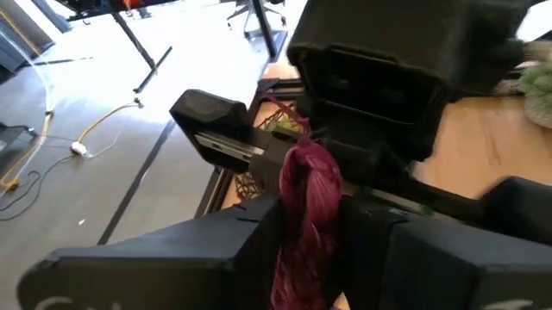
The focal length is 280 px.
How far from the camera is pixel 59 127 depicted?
8.756 ft

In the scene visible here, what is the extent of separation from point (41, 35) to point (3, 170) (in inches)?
96.30

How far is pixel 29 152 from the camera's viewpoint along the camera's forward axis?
2.522 meters

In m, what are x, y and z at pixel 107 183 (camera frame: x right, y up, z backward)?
(-1.249, -0.194, -2.026)

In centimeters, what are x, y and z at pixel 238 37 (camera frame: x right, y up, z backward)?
(-41.6, 125.2, -290.5)

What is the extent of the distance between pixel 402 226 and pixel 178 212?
1.766 metres

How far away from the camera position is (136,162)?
2089mm

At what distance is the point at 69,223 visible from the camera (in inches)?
73.80

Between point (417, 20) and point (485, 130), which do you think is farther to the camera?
point (485, 130)

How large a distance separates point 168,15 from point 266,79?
3506 mm

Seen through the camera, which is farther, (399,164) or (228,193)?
(228,193)

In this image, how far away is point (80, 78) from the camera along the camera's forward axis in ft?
10.513

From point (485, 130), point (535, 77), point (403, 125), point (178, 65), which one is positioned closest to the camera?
point (403, 125)

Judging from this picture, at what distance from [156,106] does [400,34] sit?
270.5 cm

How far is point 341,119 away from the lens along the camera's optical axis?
0.132 metres

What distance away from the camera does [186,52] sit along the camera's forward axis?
118.01 inches

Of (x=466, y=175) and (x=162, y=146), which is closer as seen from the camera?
(x=466, y=175)

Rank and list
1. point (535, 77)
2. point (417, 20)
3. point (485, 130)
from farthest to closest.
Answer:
point (485, 130) → point (535, 77) → point (417, 20)

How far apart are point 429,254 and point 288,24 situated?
2.971 meters

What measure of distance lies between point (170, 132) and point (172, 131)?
0.024 metres

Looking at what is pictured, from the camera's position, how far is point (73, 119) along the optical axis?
2.699m

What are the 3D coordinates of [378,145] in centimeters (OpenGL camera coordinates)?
(4.5, 0.6, -12.7)

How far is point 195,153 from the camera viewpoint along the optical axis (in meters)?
1.986
